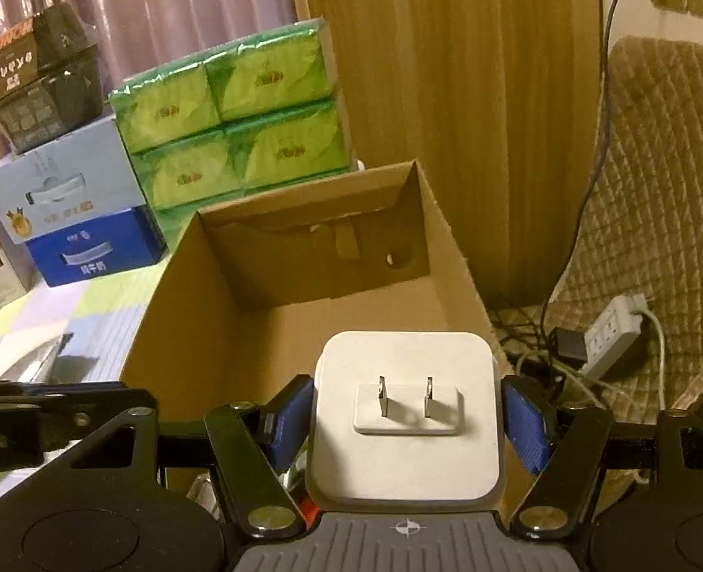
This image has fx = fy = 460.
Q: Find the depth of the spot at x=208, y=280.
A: Maybe 41.0 centimeters.
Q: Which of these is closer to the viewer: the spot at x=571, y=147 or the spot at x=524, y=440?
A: I'd say the spot at x=524, y=440.
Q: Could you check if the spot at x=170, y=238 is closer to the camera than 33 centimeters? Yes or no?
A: No
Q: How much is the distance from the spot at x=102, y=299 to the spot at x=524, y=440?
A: 60.9 centimeters
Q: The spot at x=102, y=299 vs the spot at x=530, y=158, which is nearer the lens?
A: Pretty sure it's the spot at x=102, y=299.
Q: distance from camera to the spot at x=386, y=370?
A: 12.8 centimeters from the camera.
